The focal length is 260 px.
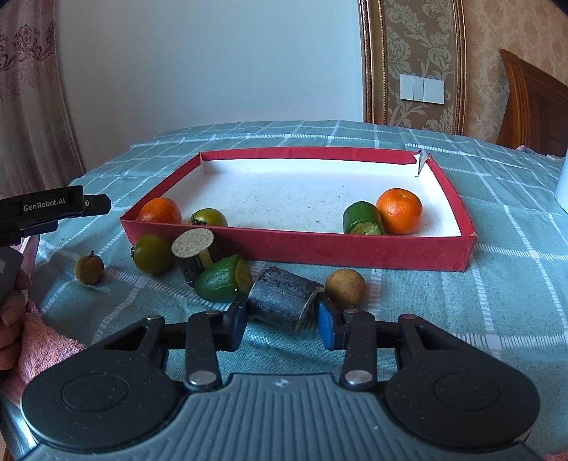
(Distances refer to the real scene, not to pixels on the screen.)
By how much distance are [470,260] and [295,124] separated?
0.549m

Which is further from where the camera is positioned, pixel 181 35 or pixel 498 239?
pixel 181 35

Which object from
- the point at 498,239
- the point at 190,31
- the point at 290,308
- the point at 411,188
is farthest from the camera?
the point at 190,31

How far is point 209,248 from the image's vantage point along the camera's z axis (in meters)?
0.183

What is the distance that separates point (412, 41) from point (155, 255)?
95.1 cm

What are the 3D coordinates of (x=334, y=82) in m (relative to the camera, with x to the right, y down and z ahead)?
(0.180, -0.520, 0.772)

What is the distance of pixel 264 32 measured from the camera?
696mm

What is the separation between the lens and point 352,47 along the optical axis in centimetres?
69.0

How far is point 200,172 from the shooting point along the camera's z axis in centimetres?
37.4

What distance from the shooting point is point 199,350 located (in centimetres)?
6.7

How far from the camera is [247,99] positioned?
84.3cm

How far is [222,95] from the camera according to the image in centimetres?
83.9

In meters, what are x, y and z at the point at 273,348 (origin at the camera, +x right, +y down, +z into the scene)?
(-0.005, 0.067, 0.149)

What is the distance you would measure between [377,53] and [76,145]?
1.283 metres

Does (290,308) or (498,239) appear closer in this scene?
(290,308)

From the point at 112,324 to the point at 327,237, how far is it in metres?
0.175

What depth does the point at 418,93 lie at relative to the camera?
2.365ft

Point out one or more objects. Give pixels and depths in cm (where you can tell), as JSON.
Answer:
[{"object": "pink towel", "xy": [38, 340]}, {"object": "green halved fruit", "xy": [219, 280], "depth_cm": 16.8}, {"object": "teal cloth", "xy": [514, 301]}, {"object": "smooth green tomato", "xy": [207, 218], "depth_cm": 21.6}, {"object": "shallow tray", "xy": [355, 248], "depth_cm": 18.5}]
